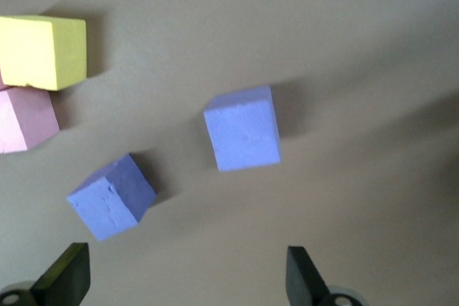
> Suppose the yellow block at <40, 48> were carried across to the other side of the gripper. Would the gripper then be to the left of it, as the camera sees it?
yes
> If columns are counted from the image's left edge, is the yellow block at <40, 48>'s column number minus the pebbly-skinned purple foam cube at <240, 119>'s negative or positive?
negative
